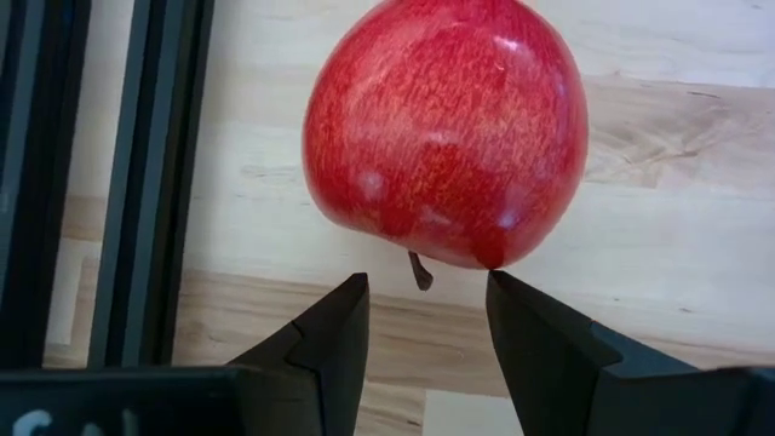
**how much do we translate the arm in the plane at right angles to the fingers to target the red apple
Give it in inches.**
Right: 0.1 inches / up: 1.8 inches.

